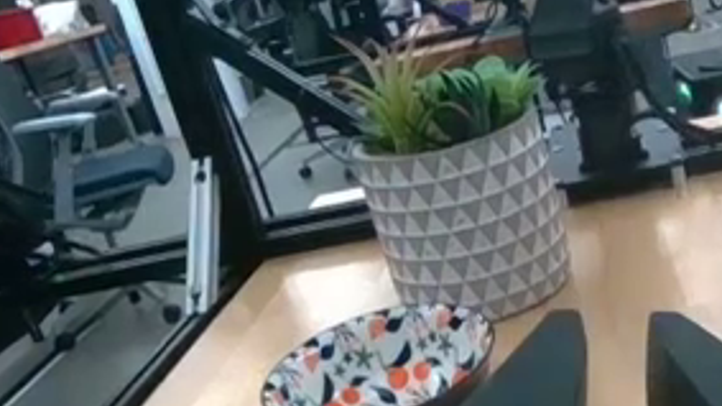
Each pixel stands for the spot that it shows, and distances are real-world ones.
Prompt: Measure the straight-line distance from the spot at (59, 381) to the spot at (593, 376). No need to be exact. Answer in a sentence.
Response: The spot at (59, 381) and the spot at (593, 376) are 442 millimetres apart.

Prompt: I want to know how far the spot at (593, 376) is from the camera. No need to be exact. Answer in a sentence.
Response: The estimated depth of the spot at (593, 376) from the camera is 459 millimetres.

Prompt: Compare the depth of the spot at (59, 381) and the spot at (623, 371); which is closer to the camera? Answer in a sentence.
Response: Looking at the spot at (59, 381) and the spot at (623, 371), what sits nearer the lens is the spot at (623, 371).

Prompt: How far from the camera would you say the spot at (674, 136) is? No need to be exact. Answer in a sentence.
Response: In camera coordinates, the spot at (674, 136) has a depth of 774 millimetres.

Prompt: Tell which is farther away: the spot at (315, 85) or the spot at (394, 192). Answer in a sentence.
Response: Comparing the spot at (394, 192) and the spot at (315, 85), the more distant object is the spot at (315, 85).

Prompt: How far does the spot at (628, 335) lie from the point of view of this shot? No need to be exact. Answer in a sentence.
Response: The estimated depth of the spot at (628, 335) from the camera is 491 millimetres.

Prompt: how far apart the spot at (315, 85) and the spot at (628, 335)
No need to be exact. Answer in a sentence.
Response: The real-world distance between the spot at (315, 85) and the spot at (628, 335) is approximately 427 millimetres.

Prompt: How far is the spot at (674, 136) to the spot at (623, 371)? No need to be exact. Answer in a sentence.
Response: The vector from the spot at (674, 136) to the spot at (623, 371) has a length of 392 millimetres.

